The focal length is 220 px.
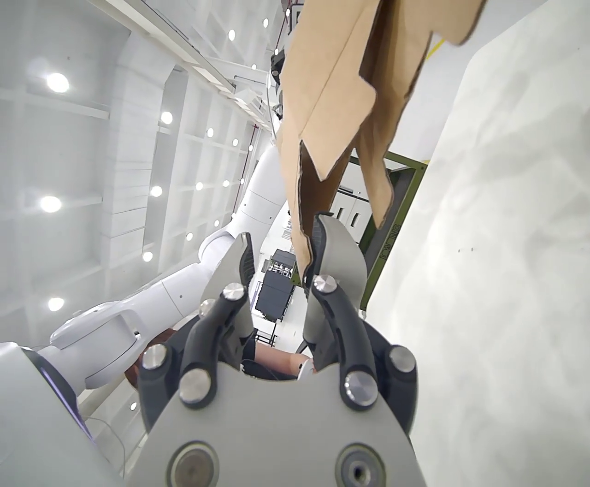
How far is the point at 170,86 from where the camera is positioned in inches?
160.48

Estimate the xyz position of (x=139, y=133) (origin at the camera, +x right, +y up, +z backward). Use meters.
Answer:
(-2.457, 1.719, -3.675)

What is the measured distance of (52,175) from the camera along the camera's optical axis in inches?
112.90

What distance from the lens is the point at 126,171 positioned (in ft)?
12.129

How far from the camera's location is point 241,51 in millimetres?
4909

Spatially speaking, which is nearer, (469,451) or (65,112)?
(469,451)

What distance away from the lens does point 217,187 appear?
6078 mm

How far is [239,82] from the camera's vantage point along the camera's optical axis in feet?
15.323

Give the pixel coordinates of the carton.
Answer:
(332, 92)

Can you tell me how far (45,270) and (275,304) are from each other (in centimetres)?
371.2

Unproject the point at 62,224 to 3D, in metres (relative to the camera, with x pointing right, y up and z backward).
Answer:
(-3.332, 0.146, -3.173)

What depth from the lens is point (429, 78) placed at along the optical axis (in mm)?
2250

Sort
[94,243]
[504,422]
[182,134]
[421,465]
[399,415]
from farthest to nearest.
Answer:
1. [182,134]
2. [94,243]
3. [421,465]
4. [504,422]
5. [399,415]

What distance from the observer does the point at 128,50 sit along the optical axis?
3060mm

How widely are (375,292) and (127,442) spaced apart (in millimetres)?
6074

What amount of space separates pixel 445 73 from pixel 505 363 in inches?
106.58

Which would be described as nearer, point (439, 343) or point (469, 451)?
point (469, 451)

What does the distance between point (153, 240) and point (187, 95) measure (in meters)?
3.055
